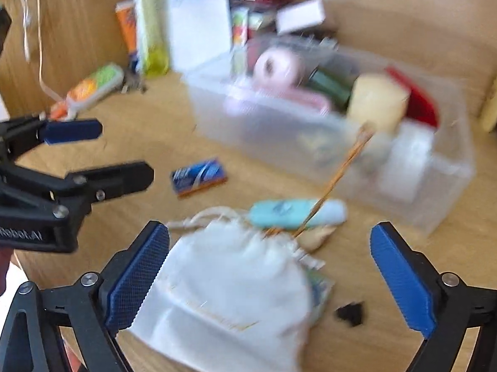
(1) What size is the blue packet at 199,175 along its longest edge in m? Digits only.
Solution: 0.049
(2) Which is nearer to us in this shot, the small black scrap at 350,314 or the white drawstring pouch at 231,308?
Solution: white drawstring pouch
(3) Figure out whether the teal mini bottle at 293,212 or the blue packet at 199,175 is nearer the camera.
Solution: teal mini bottle
